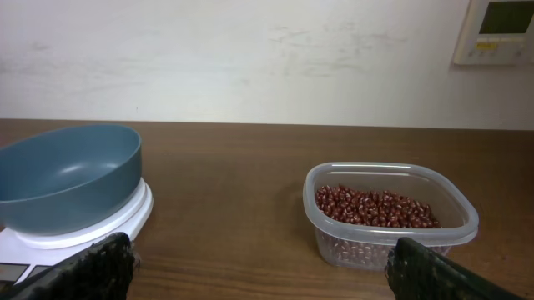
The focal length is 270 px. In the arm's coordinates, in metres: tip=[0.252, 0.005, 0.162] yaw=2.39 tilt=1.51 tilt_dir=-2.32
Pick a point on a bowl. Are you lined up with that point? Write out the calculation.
Bowl: at (71, 167)
Where the gripper would land if it went straight down: below the image
Offset right in the image: about -0.272 m
Offset up in the image: about 0.246 m
Image right, in the arm's axes = (cos(yaw), sin(yaw)) = (cos(2.39), sin(2.39)) = (-0.731, 0.683)
Image up, in the arm's axes = (-sin(yaw), cos(yaw)) = (-0.683, -0.731)
Move = offset right * image right + offset up * image up = -0.272 * (-0.731, 0.683) + 0.246 * (-0.683, -0.731) = (0.031, -0.366) m
Goal = tip + move = (0.252, 0.005) + (0.031, -0.366) = (0.283, -0.361) m
Distance to move = sqrt(0.031^2 + (-0.366)^2) = 0.367 m
Lined up (within 0.02 m)? 0.367 >= 0.02, so no
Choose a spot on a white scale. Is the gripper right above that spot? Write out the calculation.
White scale: at (30, 252)
Where the gripper would land if it went straight down: below the image
Offset right in the image: about -0.252 m
Offset up in the image: about 0.130 m
Image right, in the arm's axes = (cos(yaw), sin(yaw)) = (cos(2.39), sin(2.39)) = (-0.731, 0.683)
Image up, in the arm's axes = (-sin(yaw), cos(yaw)) = (-0.683, -0.731)
Move = offset right * image right + offset up * image up = -0.252 * (-0.731, 0.683) + 0.130 * (-0.683, -0.731) = (0.095, -0.267) m
Goal = tip + move = (0.252, 0.005) + (0.095, -0.267) = (0.347, -0.262) m
Distance to move = sqrt(0.095^2 + (-0.267)^2) = 0.283 m
Lined up (within 0.02 m)? 0.283 >= 0.02, so no
